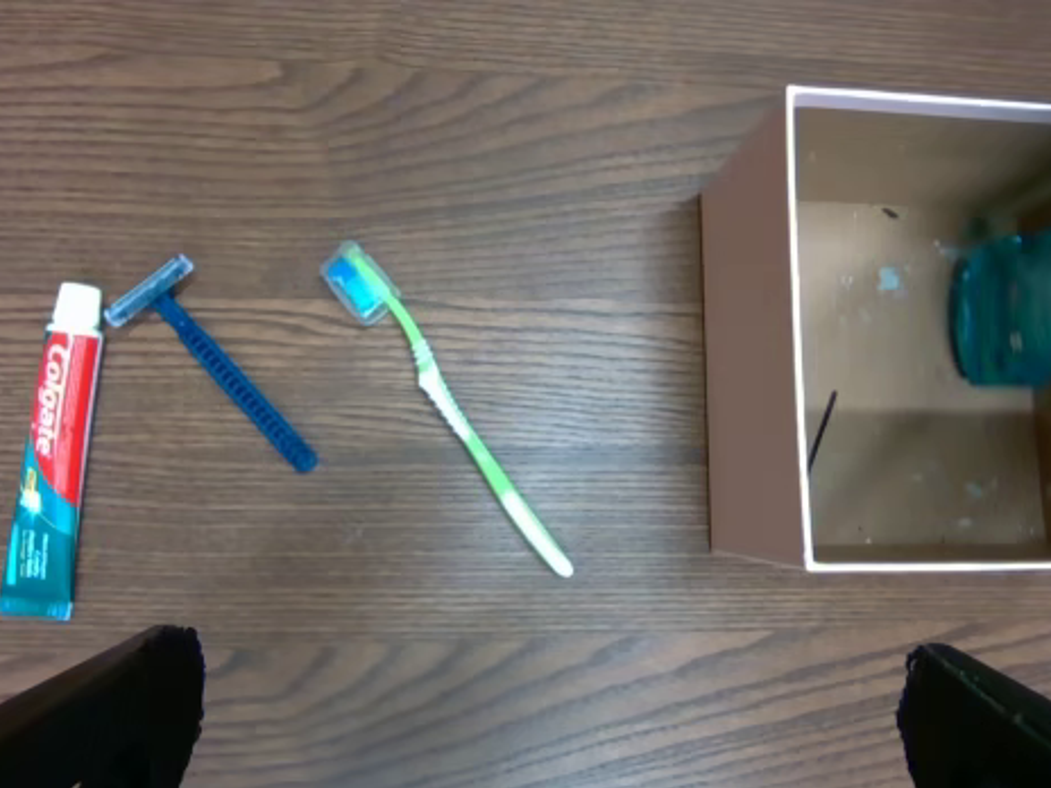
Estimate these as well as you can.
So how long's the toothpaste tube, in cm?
14.4
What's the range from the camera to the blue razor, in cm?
32.8
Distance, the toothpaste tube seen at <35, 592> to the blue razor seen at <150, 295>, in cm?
13.7
